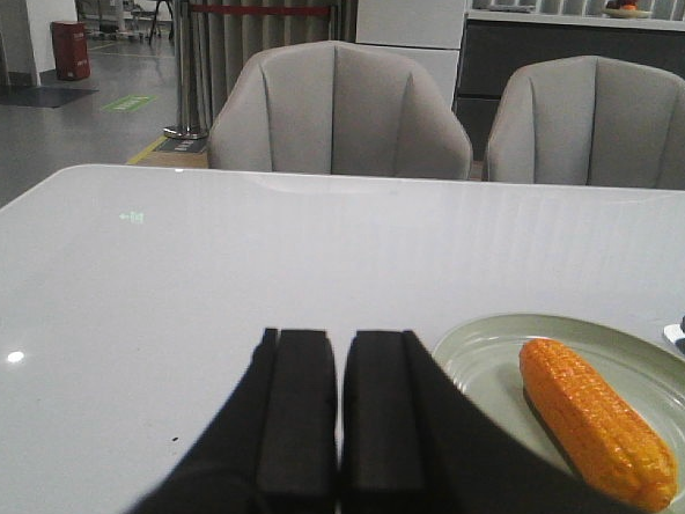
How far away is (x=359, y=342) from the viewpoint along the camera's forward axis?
0.107 meters

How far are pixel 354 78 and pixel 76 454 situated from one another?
3.015ft

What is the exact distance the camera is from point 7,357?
424 millimetres

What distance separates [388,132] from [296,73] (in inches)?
8.31

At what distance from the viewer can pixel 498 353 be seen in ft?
1.428

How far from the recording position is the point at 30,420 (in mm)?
367

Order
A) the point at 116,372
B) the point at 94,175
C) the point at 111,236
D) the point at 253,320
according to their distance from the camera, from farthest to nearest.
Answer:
the point at 94,175 > the point at 111,236 > the point at 253,320 > the point at 116,372

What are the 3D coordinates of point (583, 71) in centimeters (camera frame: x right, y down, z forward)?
(49.1, -37.8, 115.1)

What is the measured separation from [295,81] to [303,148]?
5.08 inches

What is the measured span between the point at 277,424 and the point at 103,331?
1.377 ft

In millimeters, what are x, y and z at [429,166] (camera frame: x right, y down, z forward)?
(166, -173, 1074)

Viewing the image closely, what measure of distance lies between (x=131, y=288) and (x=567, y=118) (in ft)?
3.099

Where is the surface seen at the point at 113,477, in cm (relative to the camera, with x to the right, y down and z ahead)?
(-13.0, 12.5, 33.0)

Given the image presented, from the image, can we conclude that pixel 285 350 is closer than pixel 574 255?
Yes

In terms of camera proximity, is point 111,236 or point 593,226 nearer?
point 111,236

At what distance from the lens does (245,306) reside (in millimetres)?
508

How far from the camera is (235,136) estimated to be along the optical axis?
1016 mm

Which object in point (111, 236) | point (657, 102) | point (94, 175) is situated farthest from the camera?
point (657, 102)

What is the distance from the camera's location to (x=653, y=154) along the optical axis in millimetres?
1124

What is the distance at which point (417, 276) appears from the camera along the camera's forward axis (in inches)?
22.74

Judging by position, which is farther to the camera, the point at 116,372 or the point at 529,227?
the point at 529,227

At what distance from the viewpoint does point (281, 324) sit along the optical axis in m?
0.484
